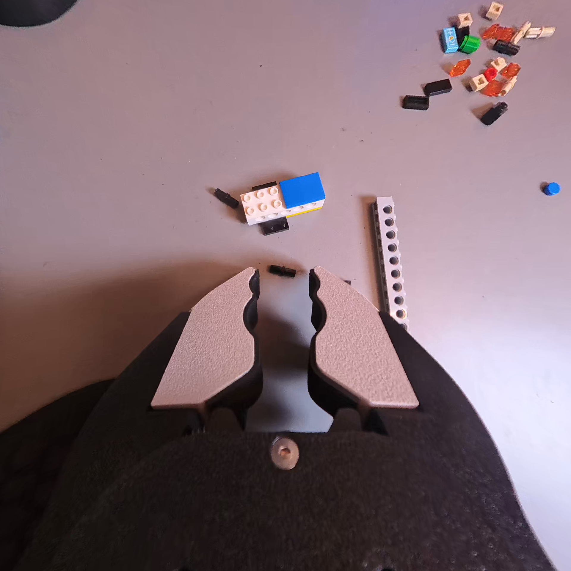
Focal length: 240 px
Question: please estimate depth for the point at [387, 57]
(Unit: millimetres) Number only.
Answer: 167

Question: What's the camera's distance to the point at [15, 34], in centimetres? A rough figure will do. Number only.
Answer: 16

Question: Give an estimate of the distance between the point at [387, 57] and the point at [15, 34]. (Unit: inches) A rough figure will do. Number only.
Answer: 10

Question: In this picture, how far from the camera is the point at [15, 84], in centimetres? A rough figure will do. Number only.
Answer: 16

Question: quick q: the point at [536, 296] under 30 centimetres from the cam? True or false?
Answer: true

